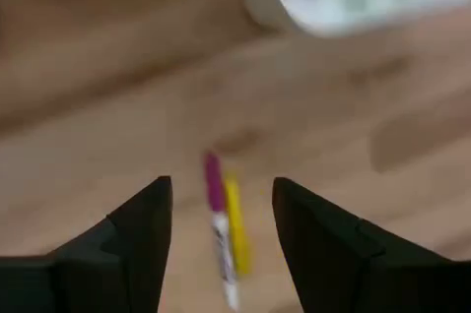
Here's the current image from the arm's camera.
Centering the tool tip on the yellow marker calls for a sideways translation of 19 mm right.
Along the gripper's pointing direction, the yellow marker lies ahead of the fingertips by 114 mm.
